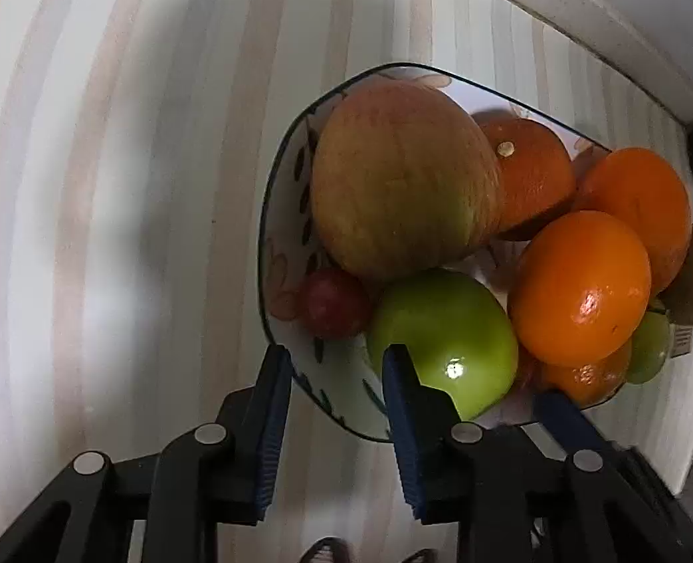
(1) Depth reading at the spot at pixel (x=238, y=183)? Answer in cm. Leave out the unit.
Solution: 15.4
(2) Need to know how much deeper the spot at pixel (x=482, y=145) is than the spot at pixel (x=440, y=413). Answer in cm. Leave out the unit.
Solution: 2.7
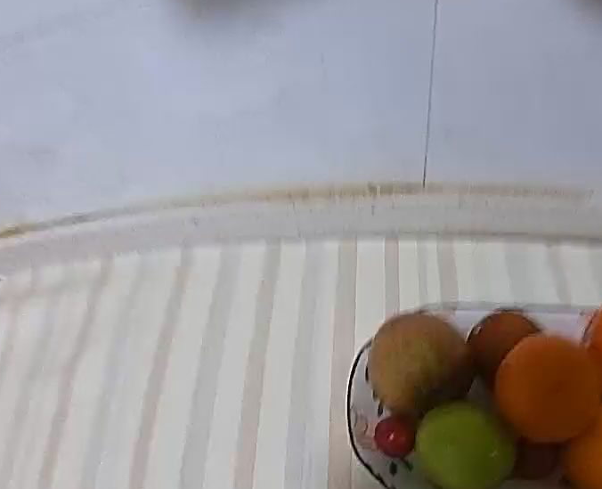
(3) Depth reading at the spot at pixel (x=188, y=462)? Answer in cm. Leave out the unit.
Solution: 34.6
